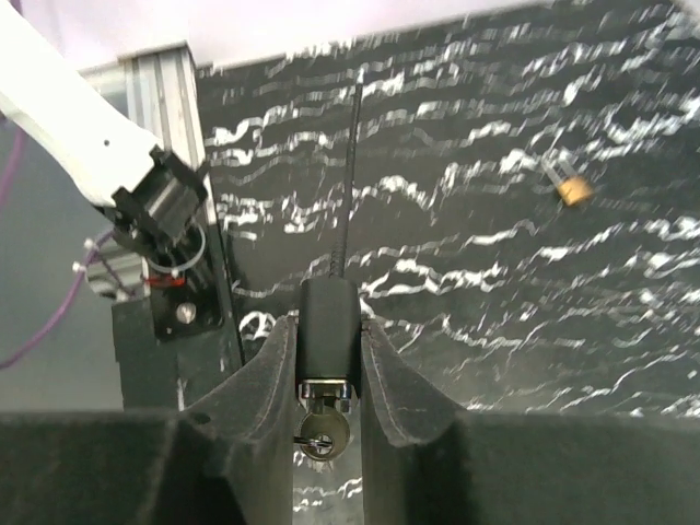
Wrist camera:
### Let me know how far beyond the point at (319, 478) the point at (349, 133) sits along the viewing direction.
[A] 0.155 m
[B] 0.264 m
[A] 0.155 m

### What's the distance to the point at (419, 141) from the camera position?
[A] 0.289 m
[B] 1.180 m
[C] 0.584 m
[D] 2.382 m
[C] 0.584 m

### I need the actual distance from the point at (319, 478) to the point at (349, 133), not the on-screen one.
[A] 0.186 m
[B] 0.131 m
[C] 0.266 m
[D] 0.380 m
[D] 0.380 m

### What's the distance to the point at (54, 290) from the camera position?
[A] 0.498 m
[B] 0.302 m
[A] 0.498 m

